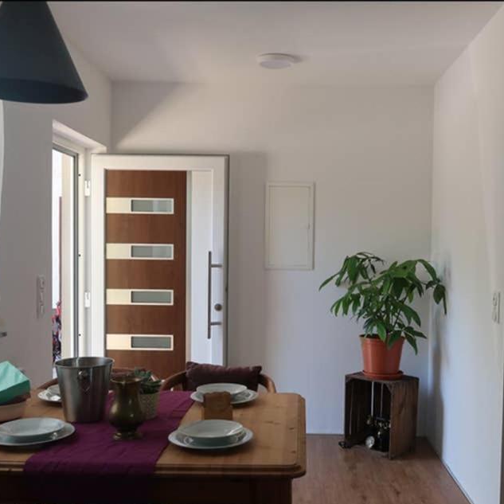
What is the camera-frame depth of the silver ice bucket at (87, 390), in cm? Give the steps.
Edge pixels: (84, 356), (84, 423)
True size across the view: about 21.9 cm
Size in the image = 423 - 356 = 67 px
Focal length: about 600 px
Distance from the camera = focal length * true size / size in the image = 600 * 21.9 / 67 = 196.1 cm
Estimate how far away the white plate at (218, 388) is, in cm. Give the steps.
Edge pixels: (196, 389), (247, 389)
True size across the view: about 20.9 cm
Size in the image = 247 - 196 = 51 px
Distance from the camera = focal length * true size / size in the image = 600 * 20.9 / 51 = 245.9 cm
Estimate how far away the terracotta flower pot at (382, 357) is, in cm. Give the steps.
Edge pixels: (360, 342), (404, 342)
True size across the view: about 28.1 cm
Size in the image = 404 - 360 = 44 px
Distance from the camera = focal length * true size / size in the image = 600 * 28.1 / 44 = 383.2 cm
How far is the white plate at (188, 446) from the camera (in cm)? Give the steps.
Edge pixels: (168, 440), (253, 437)
True size across the view: about 25.1 cm
Size in the image = sqrt((253 - 168)^2 + (440 - 437)^2) = 85 px
Distance from the camera = focal length * true size / size in the image = 600 * 25.1 / 85 = 177.2 cm
